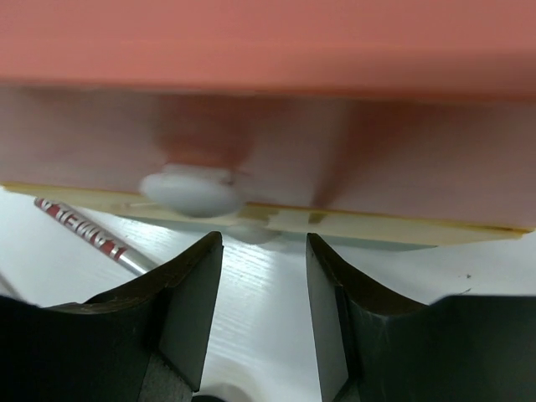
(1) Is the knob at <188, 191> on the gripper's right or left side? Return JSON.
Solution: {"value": "left"}
